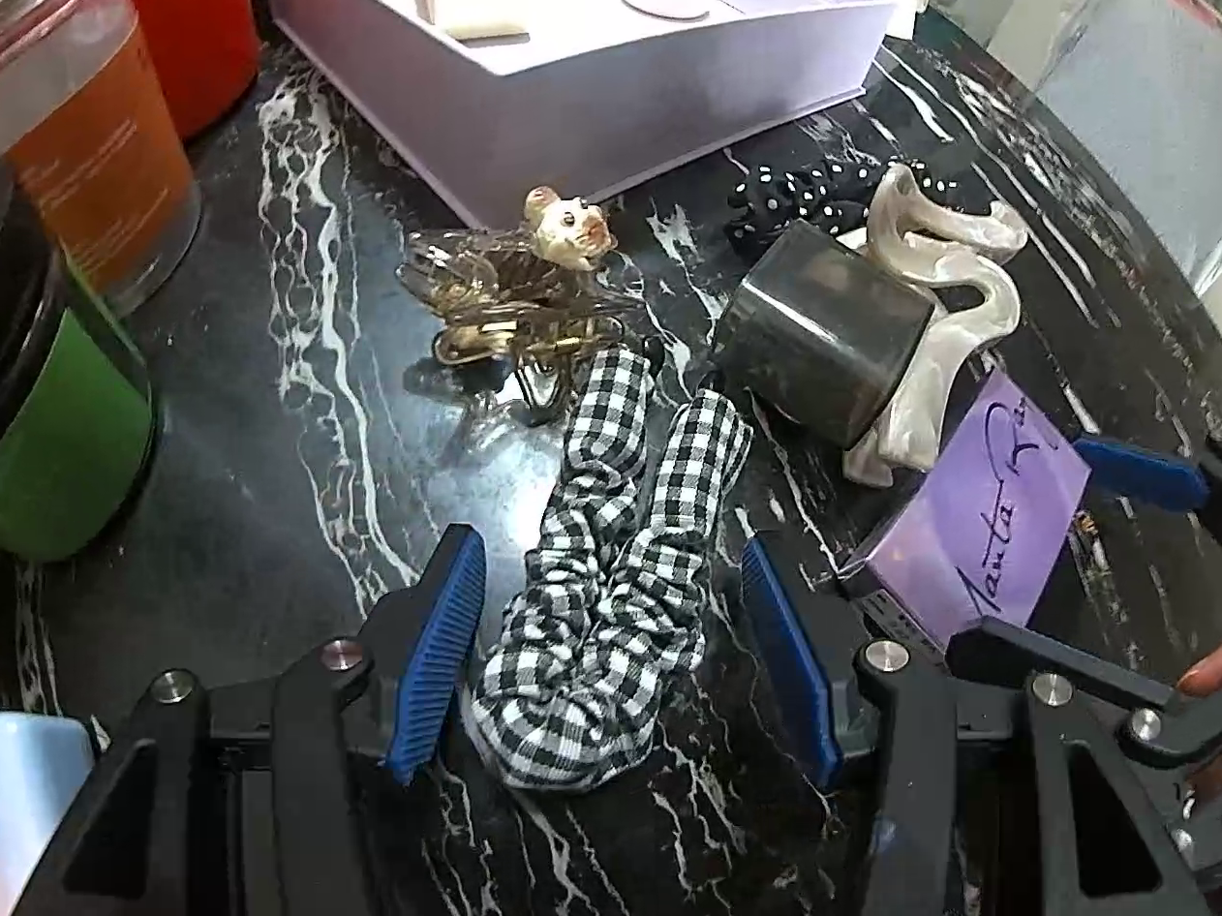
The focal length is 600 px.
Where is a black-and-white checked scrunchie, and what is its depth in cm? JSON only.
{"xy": [611, 603], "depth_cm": 10.1}
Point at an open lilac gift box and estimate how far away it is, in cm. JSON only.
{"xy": [708, 51], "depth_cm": 16.2}
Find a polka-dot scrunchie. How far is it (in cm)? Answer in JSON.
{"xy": [795, 197], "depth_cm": 17.3}
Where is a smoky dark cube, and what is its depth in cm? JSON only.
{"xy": [824, 332], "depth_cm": 12.6}
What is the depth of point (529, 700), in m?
0.09
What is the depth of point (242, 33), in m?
0.18
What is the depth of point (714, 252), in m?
0.18
